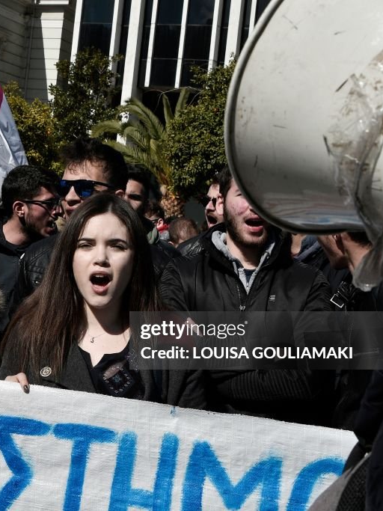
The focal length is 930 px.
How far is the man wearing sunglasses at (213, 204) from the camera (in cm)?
605.9
